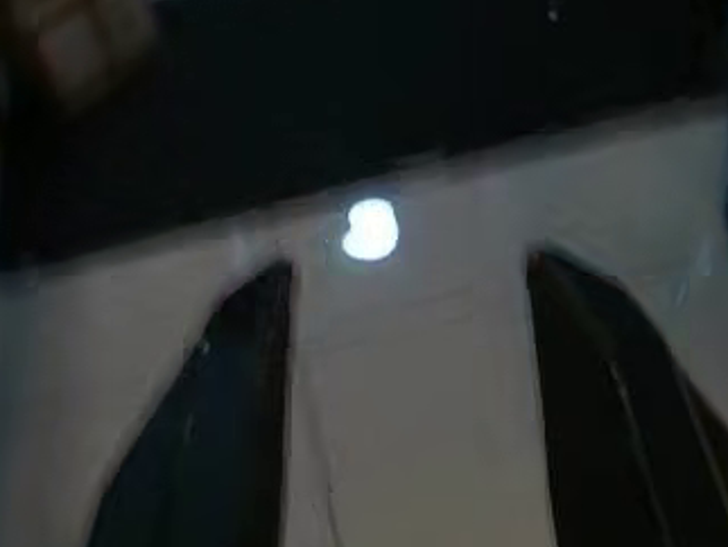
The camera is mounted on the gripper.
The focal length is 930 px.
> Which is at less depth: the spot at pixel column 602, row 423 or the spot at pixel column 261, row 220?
Of the spot at pixel column 602, row 423 and the spot at pixel column 261, row 220, the lower depth value goes to the spot at pixel column 602, row 423.
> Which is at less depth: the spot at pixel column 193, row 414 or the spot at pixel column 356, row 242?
Of the spot at pixel column 193, row 414 and the spot at pixel column 356, row 242, the lower depth value goes to the spot at pixel column 193, row 414.
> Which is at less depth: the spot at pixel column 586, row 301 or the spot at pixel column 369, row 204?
Of the spot at pixel column 586, row 301 and the spot at pixel column 369, row 204, the lower depth value goes to the spot at pixel column 586, row 301.
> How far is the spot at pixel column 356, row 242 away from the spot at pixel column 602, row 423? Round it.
The distance of the spot at pixel column 356, row 242 from the spot at pixel column 602, row 423 is about 109 cm.
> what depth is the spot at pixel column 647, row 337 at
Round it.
The distance between the lens and the spot at pixel column 647, row 337 is 9 cm.
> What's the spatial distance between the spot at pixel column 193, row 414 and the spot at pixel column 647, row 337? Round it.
Between the spot at pixel column 193, row 414 and the spot at pixel column 647, row 337, the distance is 4 cm.
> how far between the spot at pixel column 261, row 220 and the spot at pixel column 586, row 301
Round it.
Between the spot at pixel column 261, row 220 and the spot at pixel column 586, row 301, the distance is 113 cm.
